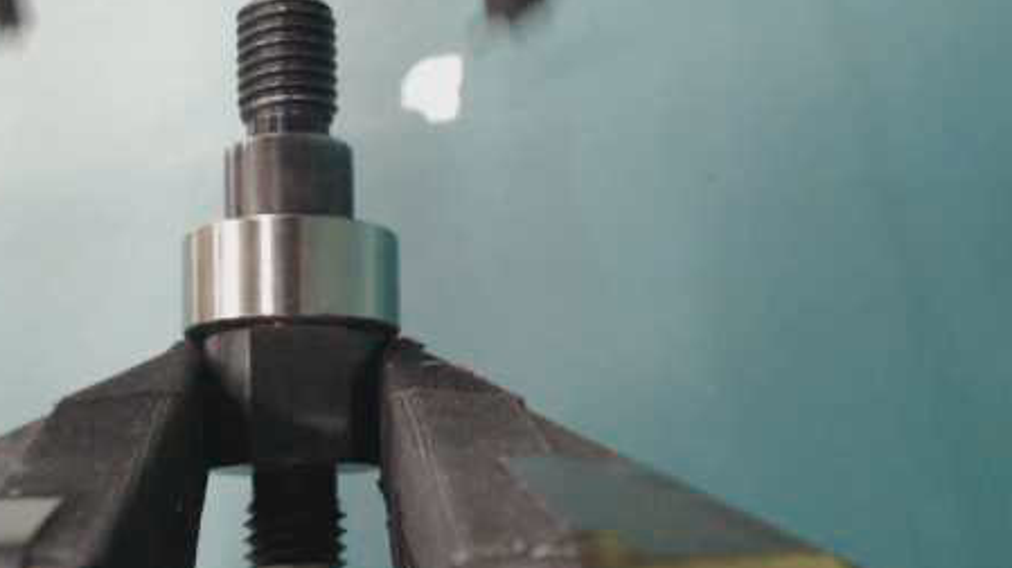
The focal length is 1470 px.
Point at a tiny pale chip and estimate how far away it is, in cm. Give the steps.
Position in the image: (436, 84)
Opposite edges: (400, 87), (460, 87)
Span in the image = 460 − 400 = 60 px
Physical span ≈ 1.1 cm
Distance from the camera = focal length × physical span ÷ span in the image = 1470 × 1.1 ÷ 60 = 27.0 cm
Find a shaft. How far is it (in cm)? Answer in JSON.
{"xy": [287, 68], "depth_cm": 16.2}
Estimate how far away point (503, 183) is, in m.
0.26
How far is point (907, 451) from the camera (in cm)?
22.9
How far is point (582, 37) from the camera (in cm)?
27.2
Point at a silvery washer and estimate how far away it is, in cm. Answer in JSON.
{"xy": [287, 276], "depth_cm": 15.5}
